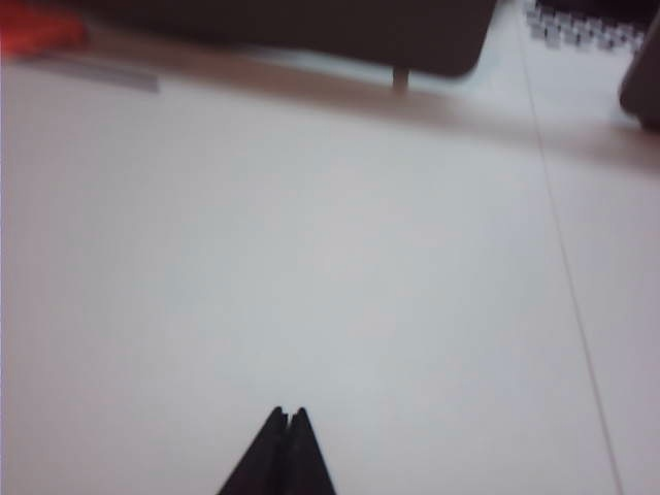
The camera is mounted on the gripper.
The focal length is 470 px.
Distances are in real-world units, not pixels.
Tell me the distance between the spot at pixel (78, 139) and the spot at pixel (293, 96). Use a full sentence.
The distance separating the spot at pixel (78, 139) and the spot at pixel (293, 96) is roughly 11.0 inches.
How far do you reckon the spot at pixel (300, 34) is from the spot at pixel (135, 125)? Use a full sentence.
As the crow flies, the spot at pixel (300, 34) to the spot at pixel (135, 125) is 10.5 inches.
need distance the spot at pixel (293, 138) to the spot at pixel (220, 223)
Use a full sentence.
The spot at pixel (293, 138) and the spot at pixel (220, 223) are 6.9 inches apart.
What distance is the spot at pixel (293, 138) from the camera at? Use a full sentence.
From where the picture was taken, the spot at pixel (293, 138) is about 23.2 inches away.
The spot at pixel (220, 223) nearer to the lens than the spot at pixel (293, 96)? (yes/no)
Yes.
Tell me how far into the scene the spot at pixel (78, 139) sits, measured from the camera. Use a full sentence.
The range from the camera to the spot at pixel (78, 139) is 21.5 inches.
